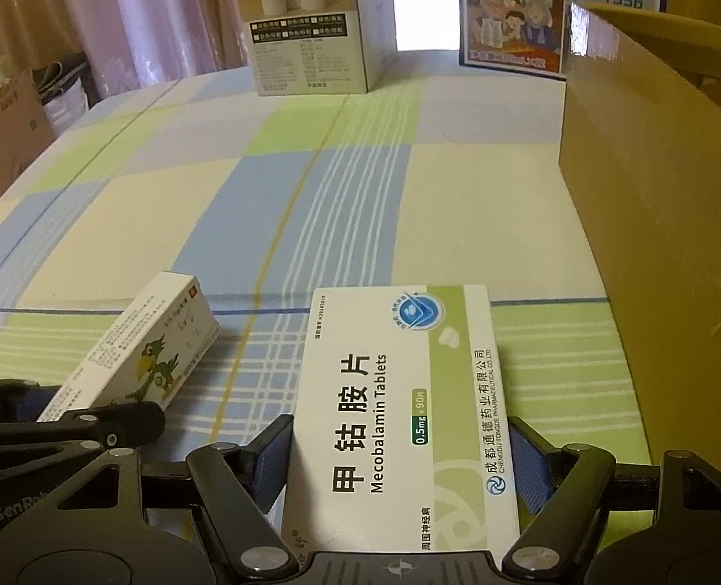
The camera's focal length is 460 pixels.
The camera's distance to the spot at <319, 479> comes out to 0.123 m.
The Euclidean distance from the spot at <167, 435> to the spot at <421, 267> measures 0.159 m.
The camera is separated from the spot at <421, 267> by 0.254 m.
